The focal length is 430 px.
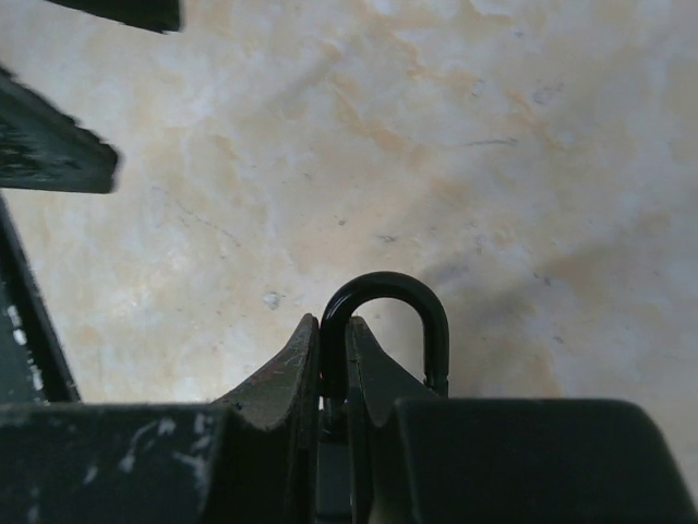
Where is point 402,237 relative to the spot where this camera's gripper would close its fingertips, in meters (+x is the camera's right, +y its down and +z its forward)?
(0.026, -0.032, 0.030)

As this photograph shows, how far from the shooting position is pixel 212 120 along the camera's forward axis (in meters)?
0.218

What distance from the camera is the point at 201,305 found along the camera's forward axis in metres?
0.228

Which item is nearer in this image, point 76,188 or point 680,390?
point 76,188

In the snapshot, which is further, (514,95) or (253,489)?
(514,95)

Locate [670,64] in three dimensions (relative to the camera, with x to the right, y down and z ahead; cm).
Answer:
(10.5, -6.6, 13.9)

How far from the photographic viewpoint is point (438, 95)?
0.170 meters

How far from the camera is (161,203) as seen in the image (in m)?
0.236

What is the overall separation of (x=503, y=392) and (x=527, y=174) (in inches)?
3.30

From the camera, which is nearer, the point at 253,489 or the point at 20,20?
the point at 253,489

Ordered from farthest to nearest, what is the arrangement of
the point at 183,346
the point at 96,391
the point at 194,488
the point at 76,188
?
the point at 96,391, the point at 183,346, the point at 76,188, the point at 194,488

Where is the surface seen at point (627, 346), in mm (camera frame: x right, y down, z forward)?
(97, 28, 147)

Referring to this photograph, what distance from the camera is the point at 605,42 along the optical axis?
14.6cm

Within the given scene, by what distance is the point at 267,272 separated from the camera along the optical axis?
209 mm

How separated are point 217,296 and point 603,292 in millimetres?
175

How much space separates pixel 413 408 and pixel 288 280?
0.566 feet

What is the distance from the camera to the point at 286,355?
0.342 feet

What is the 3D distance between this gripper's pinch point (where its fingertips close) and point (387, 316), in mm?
41

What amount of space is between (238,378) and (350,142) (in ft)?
0.426

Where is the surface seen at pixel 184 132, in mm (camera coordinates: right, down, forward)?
(-87, -71, 227)

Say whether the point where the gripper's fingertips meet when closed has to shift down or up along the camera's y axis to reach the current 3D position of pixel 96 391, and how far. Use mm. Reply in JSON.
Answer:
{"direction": "down", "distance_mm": 60}

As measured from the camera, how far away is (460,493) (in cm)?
3.0

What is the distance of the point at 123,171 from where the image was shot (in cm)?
24.8

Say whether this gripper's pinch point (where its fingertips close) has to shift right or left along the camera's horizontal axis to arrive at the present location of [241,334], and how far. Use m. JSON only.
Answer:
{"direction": "left", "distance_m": 0.051}

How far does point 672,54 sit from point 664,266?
70mm

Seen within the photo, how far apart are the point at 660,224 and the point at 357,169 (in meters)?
0.114

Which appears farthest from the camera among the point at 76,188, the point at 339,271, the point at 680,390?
the point at 339,271
